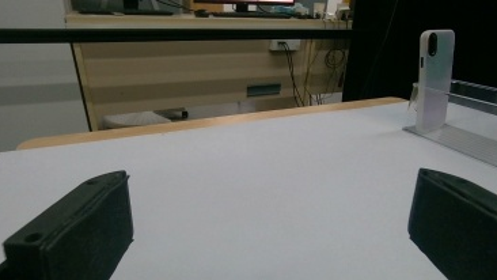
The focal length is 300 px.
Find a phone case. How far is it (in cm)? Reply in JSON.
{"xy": [436, 55], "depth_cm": 42.6}
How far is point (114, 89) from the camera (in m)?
1.338
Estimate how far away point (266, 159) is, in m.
0.364
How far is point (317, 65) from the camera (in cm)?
169.3
